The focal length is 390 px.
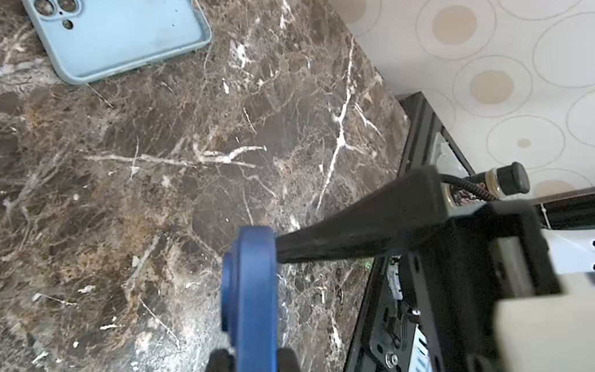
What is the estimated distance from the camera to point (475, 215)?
0.16 meters

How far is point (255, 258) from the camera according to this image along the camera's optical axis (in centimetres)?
8.0

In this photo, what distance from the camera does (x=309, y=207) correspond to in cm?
40.8

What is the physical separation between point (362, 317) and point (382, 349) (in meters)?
0.04

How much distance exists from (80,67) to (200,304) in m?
0.19

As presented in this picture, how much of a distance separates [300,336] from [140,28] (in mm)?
287

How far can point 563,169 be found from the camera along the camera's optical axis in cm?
68.5

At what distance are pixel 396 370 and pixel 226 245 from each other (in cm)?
23.6

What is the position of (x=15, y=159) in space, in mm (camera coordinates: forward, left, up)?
(222, 177, 15)

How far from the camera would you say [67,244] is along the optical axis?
0.774 ft

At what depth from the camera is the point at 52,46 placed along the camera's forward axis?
241 mm

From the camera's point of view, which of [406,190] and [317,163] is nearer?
[406,190]

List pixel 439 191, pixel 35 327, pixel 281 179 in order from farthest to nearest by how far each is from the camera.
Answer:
pixel 281 179, pixel 35 327, pixel 439 191

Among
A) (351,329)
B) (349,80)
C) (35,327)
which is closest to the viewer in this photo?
(35,327)

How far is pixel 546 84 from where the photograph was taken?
0.60 meters

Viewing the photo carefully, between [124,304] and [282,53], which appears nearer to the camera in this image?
[124,304]

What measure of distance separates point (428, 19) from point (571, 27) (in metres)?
0.17

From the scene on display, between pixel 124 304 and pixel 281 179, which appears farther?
pixel 281 179

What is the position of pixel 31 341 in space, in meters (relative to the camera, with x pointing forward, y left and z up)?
(0.214, 0.154, -0.084)

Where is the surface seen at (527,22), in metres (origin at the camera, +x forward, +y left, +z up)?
(0.549, -0.305, 0.209)

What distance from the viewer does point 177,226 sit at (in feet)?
0.97

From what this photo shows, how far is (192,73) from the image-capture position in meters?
0.34

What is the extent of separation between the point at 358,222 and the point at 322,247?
18 mm
